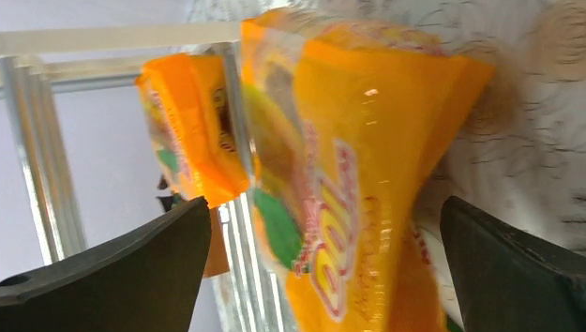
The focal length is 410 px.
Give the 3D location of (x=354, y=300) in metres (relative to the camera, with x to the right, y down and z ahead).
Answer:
(0.023, 0.049, 0.148)

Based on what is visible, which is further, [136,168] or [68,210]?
[136,168]

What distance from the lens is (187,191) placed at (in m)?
0.387

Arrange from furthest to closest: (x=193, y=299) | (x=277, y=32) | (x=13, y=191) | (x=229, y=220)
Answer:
(x=13, y=191) → (x=229, y=220) → (x=277, y=32) → (x=193, y=299)

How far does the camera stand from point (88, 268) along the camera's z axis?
0.085m

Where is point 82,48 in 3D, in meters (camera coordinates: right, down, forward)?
(-0.148, -0.084, 0.297)

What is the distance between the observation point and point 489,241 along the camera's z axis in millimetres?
99

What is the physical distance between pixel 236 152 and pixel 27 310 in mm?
303

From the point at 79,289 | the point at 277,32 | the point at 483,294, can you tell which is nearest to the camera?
the point at 79,289

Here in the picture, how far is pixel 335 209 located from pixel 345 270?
0.023 m

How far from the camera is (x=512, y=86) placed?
0.141 m

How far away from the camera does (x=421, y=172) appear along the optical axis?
12.5 cm

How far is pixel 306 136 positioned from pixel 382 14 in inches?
3.48

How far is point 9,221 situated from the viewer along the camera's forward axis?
2.837 ft

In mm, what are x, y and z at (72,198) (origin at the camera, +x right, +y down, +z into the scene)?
(-223, 33, 431)

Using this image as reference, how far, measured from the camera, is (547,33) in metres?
0.124

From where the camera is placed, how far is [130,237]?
0.338 feet

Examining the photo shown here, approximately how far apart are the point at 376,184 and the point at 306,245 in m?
0.060

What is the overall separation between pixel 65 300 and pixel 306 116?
10.4cm

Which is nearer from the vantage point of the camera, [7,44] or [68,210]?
[7,44]

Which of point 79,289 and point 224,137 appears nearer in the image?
point 79,289

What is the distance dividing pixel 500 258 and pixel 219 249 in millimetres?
602

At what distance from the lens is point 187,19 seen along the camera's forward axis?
25.44 inches
